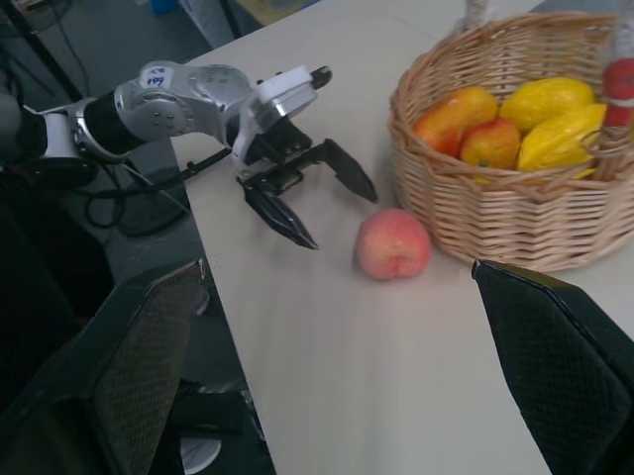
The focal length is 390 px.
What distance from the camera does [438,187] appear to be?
0.272 metres

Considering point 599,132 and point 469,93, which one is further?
point 469,93

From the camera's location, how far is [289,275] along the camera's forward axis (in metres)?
0.359

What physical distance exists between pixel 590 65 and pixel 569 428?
15.11 inches

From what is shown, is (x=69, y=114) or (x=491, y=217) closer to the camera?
(x=491, y=217)

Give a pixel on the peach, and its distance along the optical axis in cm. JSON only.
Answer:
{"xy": [394, 243], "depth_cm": 30.0}

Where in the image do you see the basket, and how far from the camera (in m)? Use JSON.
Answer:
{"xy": [515, 218], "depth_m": 0.262}

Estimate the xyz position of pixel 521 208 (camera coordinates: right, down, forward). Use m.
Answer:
(0.136, -0.018, 0.252)

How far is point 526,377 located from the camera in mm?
78

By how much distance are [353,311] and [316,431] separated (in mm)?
96

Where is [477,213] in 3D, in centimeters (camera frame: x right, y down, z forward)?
(11.5, -1.5, 26.8)

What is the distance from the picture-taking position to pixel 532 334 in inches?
3.00

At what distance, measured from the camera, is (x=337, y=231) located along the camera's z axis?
36.9cm

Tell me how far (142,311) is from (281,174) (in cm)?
29.1

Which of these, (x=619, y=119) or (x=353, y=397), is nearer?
(x=619, y=119)

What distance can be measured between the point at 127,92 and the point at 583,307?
381 millimetres

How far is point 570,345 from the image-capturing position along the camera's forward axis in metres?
0.065

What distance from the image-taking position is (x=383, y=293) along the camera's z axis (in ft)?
1.065

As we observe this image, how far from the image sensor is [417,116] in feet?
1.142
